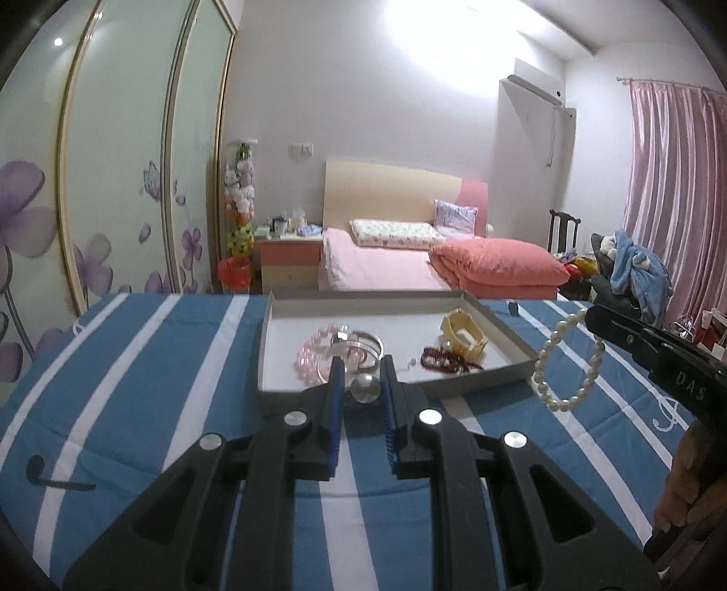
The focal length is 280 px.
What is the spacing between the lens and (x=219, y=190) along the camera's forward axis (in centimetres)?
185.0

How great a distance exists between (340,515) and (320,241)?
1869 millimetres

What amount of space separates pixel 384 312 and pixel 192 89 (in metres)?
1.775

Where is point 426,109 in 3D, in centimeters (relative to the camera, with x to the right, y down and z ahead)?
(54.6, -159.8, 195.3)

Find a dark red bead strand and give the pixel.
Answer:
[443,357]

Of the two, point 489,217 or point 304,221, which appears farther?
point 489,217

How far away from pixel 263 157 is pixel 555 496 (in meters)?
2.337

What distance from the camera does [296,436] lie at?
0.220ft

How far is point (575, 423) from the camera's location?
22.7 centimetres

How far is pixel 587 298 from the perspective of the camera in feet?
6.497

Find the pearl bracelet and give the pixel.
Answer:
(568, 359)

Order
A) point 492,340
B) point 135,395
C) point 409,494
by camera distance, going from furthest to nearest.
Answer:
point 492,340, point 135,395, point 409,494

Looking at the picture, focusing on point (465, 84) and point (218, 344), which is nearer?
point (218, 344)

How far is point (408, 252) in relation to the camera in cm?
186.6

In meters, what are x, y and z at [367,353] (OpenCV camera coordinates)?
(0.006, 0.065, 0.317)

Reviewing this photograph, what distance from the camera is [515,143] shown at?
7.179ft

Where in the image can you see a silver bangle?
(366, 339)

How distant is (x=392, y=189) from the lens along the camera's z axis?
7.003ft

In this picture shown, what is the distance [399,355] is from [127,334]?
0.387 m

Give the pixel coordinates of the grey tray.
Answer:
(485, 322)

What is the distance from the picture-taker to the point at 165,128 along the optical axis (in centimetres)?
95.6

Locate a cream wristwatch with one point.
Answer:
(464, 337)

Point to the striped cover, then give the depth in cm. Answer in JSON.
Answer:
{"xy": [136, 364], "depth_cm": 25.0}
